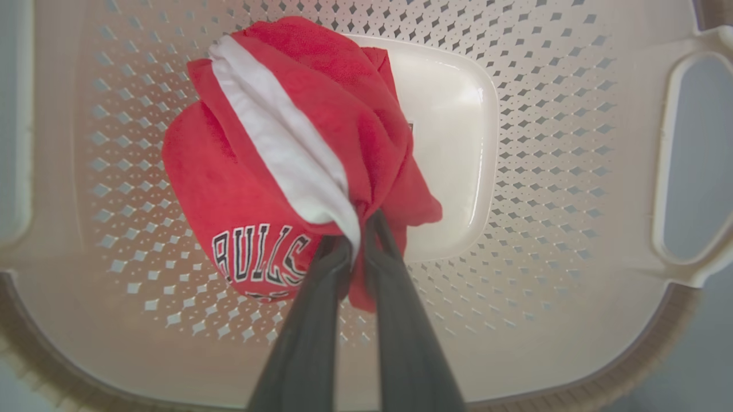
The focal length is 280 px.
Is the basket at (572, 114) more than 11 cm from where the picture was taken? yes
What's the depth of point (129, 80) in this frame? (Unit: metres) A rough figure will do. 0.15 m
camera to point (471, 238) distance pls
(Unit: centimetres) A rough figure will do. 28 cm
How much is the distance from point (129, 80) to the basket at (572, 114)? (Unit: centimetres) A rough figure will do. 28 cm
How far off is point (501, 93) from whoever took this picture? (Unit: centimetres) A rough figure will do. 26 cm
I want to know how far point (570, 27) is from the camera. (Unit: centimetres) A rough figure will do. 18 cm
